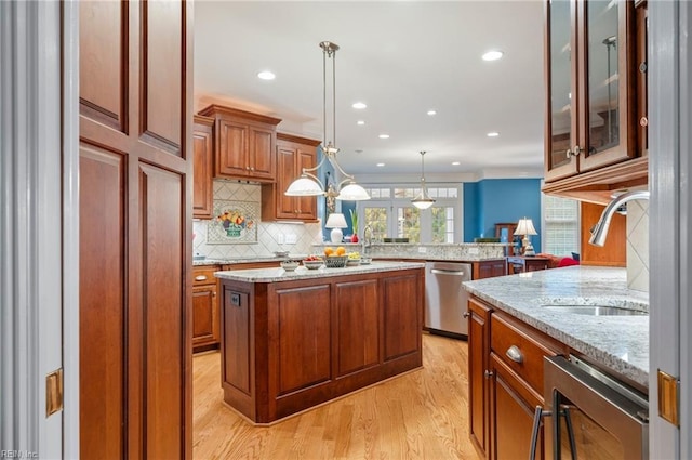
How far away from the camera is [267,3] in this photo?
2555mm

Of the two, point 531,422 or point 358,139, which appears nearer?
point 531,422

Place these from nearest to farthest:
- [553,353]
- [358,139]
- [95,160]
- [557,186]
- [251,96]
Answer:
[95,160] → [553,353] → [557,186] → [251,96] → [358,139]

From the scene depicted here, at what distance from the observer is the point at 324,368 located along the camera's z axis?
280 cm

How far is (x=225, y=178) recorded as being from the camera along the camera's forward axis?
4.46 m

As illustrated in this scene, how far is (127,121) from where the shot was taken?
97 cm

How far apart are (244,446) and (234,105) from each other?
3.62 meters

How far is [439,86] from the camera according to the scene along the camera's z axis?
159 inches

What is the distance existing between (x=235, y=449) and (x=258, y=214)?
3.31m

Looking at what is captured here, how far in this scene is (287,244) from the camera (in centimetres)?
545

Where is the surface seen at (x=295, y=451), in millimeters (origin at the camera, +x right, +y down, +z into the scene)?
(-276, 1218, 2197)

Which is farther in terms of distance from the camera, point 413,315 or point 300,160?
point 300,160

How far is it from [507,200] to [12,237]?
9.71m

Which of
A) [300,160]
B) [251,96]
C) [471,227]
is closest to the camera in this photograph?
[251,96]

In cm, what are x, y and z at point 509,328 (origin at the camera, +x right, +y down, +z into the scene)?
(61, 36, 148)

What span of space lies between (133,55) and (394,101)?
3798 mm

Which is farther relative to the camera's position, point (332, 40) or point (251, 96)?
point (251, 96)

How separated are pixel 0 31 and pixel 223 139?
397cm

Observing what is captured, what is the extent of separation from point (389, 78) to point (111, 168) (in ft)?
10.8

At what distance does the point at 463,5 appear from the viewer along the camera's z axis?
8.45ft

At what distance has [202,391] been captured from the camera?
10.1 feet

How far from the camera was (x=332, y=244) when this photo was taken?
544 cm

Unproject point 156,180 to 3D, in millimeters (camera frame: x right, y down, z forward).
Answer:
(-534, -140, 1125)
